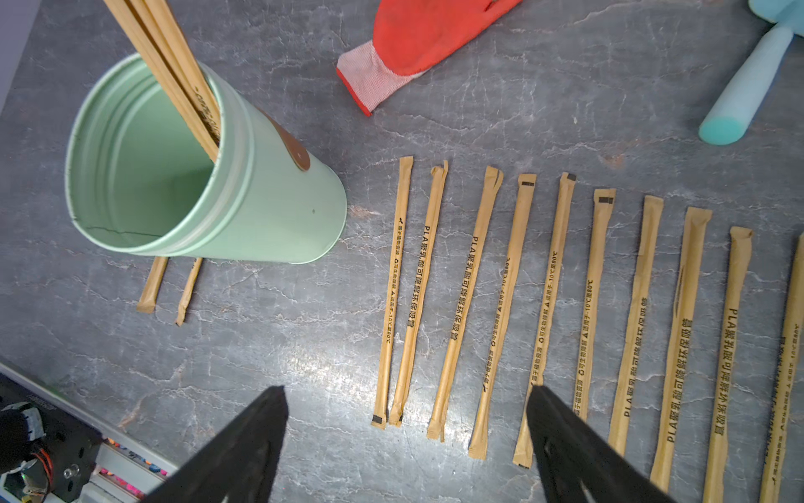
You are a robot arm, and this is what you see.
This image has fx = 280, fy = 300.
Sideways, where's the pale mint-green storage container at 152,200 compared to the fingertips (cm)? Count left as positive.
+16.6
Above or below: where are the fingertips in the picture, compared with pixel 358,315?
below
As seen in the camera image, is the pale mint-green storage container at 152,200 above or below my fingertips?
above
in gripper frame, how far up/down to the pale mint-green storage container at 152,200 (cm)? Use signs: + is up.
+3.0
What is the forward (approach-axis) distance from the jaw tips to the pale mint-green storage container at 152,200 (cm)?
11.3
